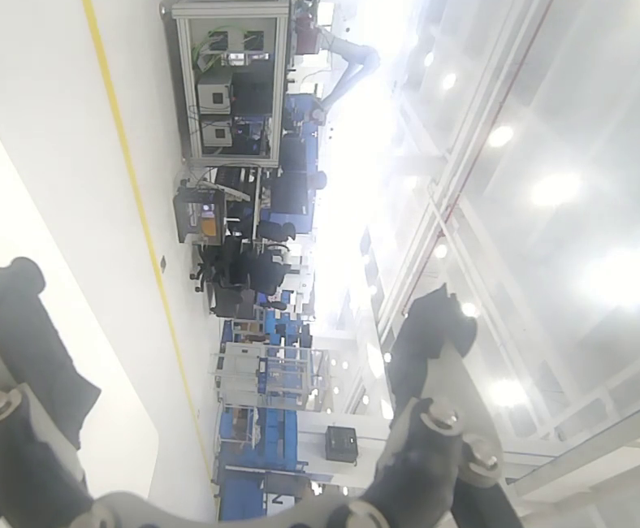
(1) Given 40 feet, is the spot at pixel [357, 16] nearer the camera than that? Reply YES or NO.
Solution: YES
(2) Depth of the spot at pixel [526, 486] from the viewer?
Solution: 16.5 feet
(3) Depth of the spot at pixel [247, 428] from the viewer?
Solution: 18.2 feet
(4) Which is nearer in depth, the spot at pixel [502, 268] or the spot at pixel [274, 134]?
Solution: The spot at pixel [274, 134]
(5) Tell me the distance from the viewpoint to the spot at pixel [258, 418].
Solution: 18.5 feet
